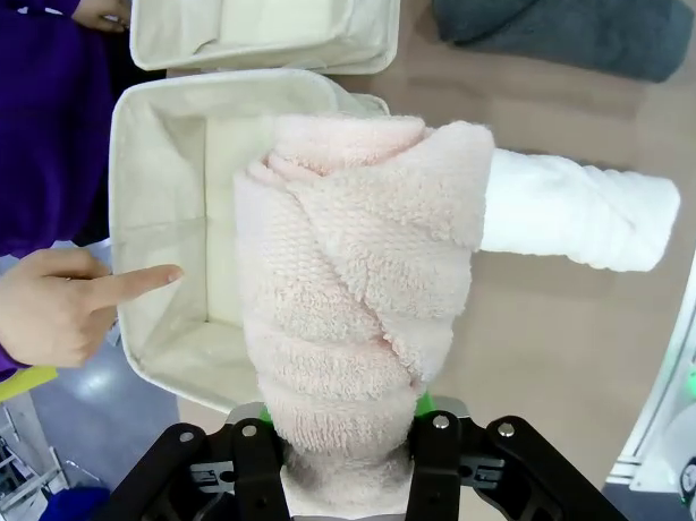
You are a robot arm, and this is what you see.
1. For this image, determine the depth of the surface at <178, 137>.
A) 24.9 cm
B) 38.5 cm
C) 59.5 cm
B)
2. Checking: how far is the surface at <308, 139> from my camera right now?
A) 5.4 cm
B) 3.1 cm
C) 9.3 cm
C)
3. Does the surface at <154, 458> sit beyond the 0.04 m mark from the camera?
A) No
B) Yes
B)
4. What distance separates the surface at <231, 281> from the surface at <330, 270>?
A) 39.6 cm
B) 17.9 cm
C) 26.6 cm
A)
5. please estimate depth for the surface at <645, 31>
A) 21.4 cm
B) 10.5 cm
A)
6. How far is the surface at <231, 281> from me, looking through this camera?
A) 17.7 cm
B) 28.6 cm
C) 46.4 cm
C)
